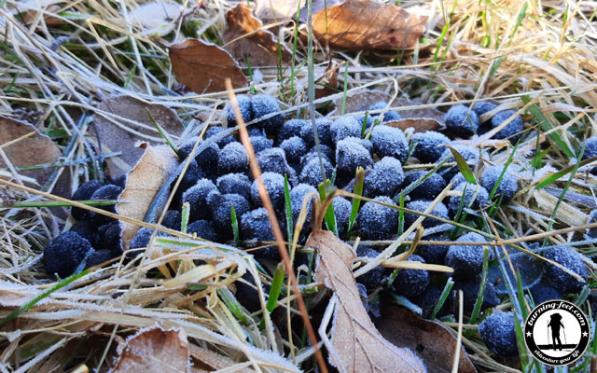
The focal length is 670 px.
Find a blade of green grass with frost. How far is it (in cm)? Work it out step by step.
Pixel: (564, 192)
Opposite edges: (543, 244), (585, 144)
Span in pixels = sqrt((585 - 543)^2 + (244 - 144)^2) = 108 px
True span: about 3.3 cm
Depth = focal length * true span / span in pixels = 670 * 3.3 / 108 = 20.5 cm
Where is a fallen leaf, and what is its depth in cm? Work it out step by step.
Pixel: (144, 186)
Opposite edges: (122, 244), (163, 145)
Span in pixels = sqrt((163 - 122)^2 + (244 - 145)^2) = 107 px
True span: about 3.2 cm
Depth = focal length * true span / span in pixels = 670 * 3.2 / 107 = 20.0 cm
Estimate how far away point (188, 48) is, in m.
0.264
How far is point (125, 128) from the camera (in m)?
0.241
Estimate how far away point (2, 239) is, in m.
0.201
